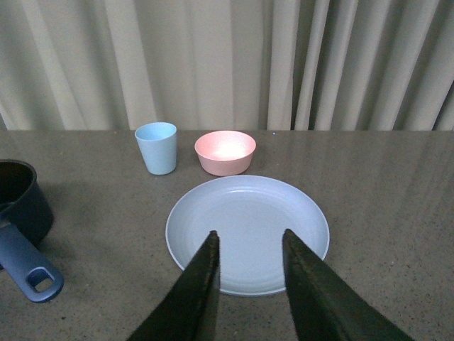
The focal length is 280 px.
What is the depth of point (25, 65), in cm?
66.4
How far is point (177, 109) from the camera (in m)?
0.705
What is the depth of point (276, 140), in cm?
65.9
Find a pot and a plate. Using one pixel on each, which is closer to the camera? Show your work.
Pot: at (25, 213), depth ≈ 37.5 cm
Plate: at (250, 209), depth ≈ 44.6 cm
Compare the depths: 37.5 < 44.6
Closer: pot
